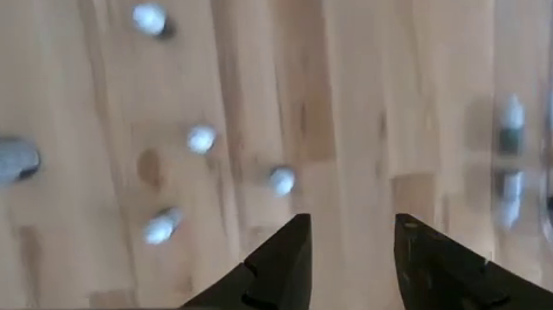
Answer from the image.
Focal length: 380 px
In the plane at right angles to the fingers, the tool must move to align with the white cap near (148, 14) by 12.8 cm to the left and 6.1 cm up.
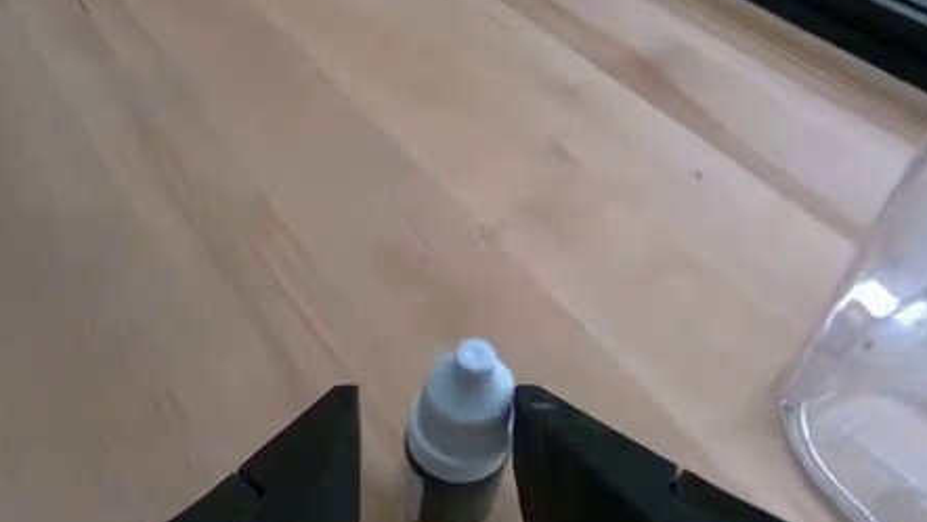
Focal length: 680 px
In the plane at right angles to the fingers, the tool must move to align with the small bottle near (458, 439) by 0.2 cm to the right and 0.3 cm down.
